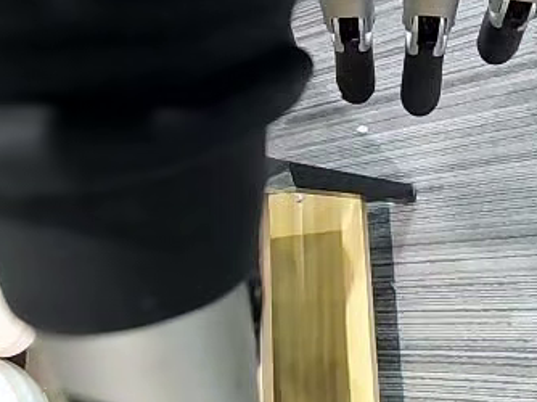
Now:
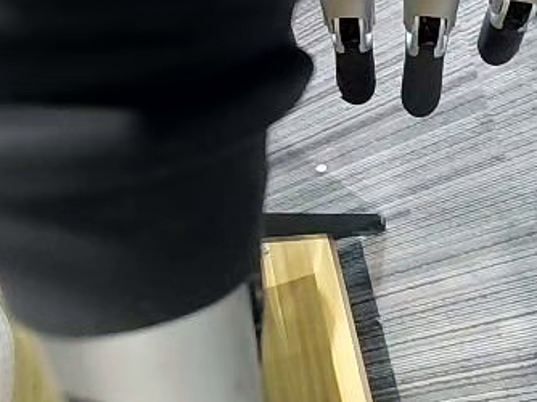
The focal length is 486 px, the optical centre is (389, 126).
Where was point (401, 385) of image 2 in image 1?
[404, 350]
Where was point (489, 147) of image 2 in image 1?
[535, 139]
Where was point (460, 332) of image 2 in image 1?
[471, 312]
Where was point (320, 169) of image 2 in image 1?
[361, 130]
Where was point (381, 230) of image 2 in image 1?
[411, 201]
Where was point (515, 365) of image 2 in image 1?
[519, 355]
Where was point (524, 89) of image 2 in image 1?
out of view
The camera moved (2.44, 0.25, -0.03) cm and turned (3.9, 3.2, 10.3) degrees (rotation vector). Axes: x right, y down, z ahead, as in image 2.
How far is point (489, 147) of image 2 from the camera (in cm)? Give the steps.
Match in image 1: (535, 139)
Lens distortion: small
Without the rotation = (535, 139) rotated by (-3.9, -3.2, -10.3) degrees = (509, 148)
Shift in x = 509 - 489 = 20 px
Pixels from centre = 509 - 389 = 120 px
Depth = (focal length × move right - pixels from centre × move ahead) / shift = (486 × 2.44 - 120 × (-0.03)) / 20 = (1185.84 - (-3.6)) / 20 = 1189.44 / 20 = 59.5 cm
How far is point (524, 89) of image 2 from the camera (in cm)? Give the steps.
Match in image 1: out of view, so can't triangulate
Estimated depth ≈ 58.9 cm
